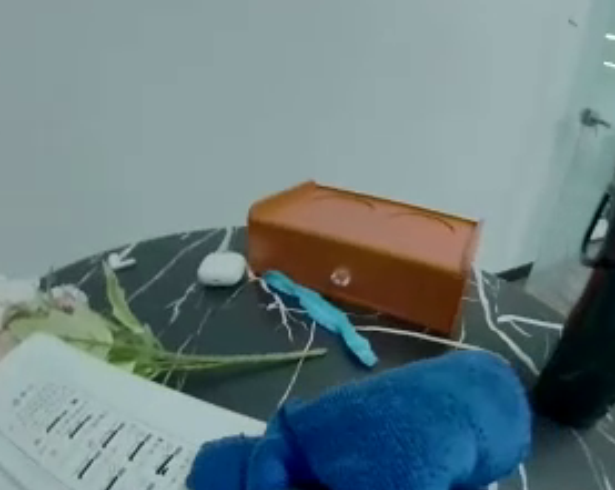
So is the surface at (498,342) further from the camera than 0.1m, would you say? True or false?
true
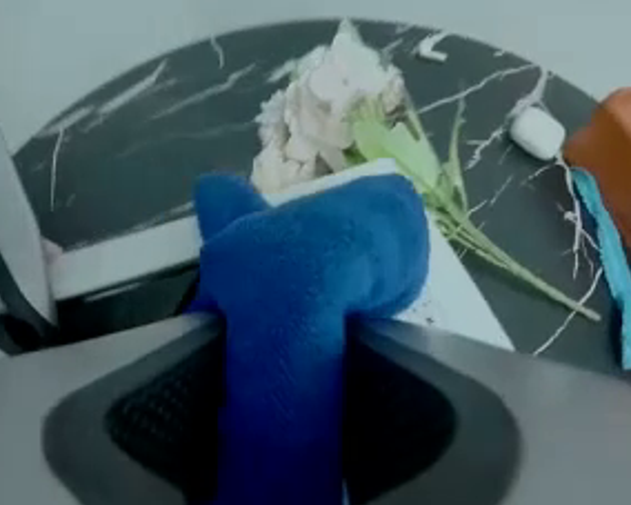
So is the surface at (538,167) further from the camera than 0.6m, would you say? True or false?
false
